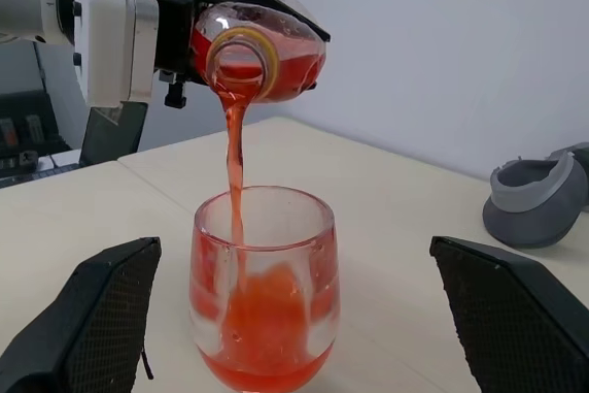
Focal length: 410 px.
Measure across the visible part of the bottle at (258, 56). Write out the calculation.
Physical span ≈ 4.2 cm
Edge pixels: (257, 6), (259, 101)
Apparent span = √((259 − 257)² + (101 − 6)²) = 95 px
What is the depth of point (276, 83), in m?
0.17
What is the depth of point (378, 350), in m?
0.33
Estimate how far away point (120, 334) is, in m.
0.07
